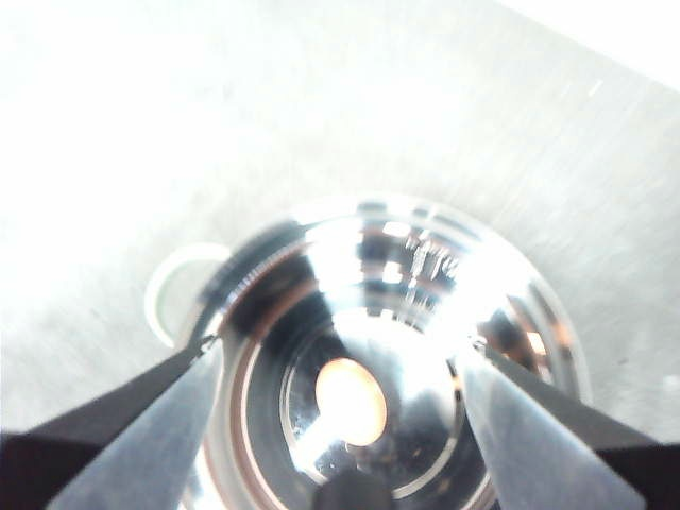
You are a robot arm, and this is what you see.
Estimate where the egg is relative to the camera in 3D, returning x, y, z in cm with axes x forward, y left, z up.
(36.2, -0.2, -11.1)
